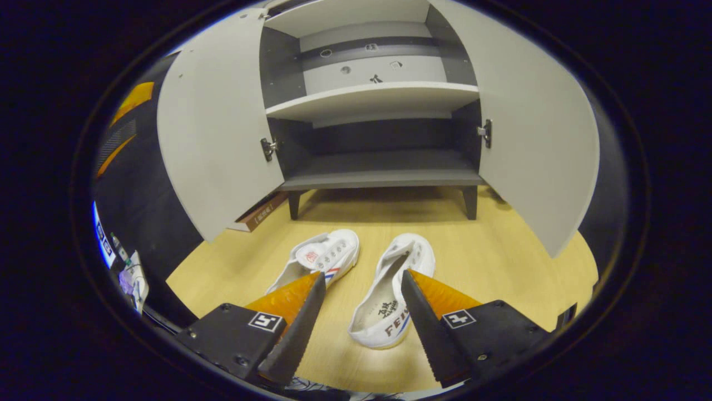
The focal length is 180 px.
Identify whichever of the shoe cabinet at <384, 167> and pixel <453, 145> lies farther from the camera.
pixel <453, 145>
Order pixel <316, 164> and pixel <240, 129> by distance to the camera: which is closest?
pixel <240, 129>
If you stretched a string from the shoe cabinet at <384, 167> straight to pixel <240, 129>, how long would it be?
33 cm
camera distance: pixel <483, 131> less than pixel <271, 126>? (yes/no)
yes
